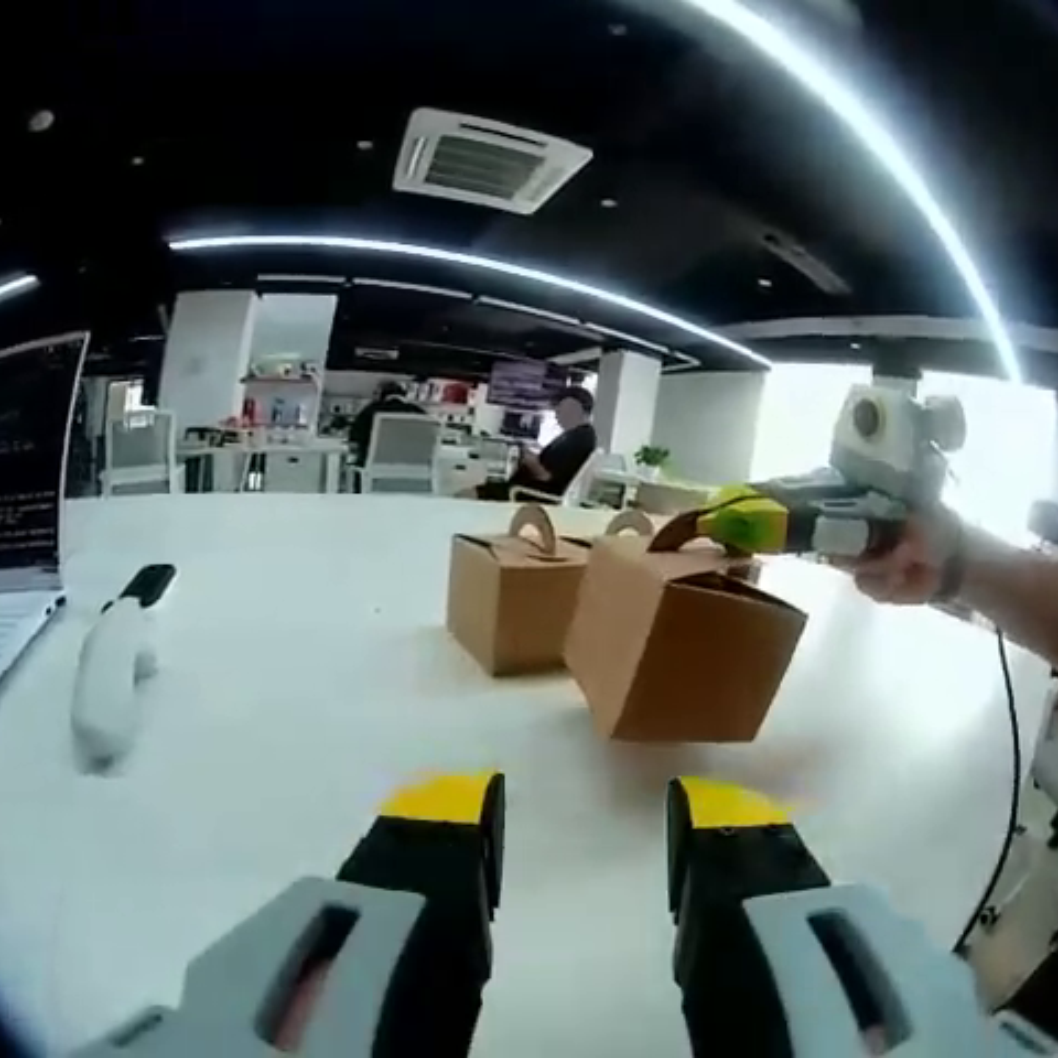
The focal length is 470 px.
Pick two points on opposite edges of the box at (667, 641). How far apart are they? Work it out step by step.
Physical span ≈ 12.1 cm
Opposite edges: (574, 616), (783, 673)
Span in pixels = sqrt((783 - 574)^2 + (673 - 616)^2) = 217 px
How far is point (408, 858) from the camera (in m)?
0.065
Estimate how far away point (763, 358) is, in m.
4.618
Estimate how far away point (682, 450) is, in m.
5.460
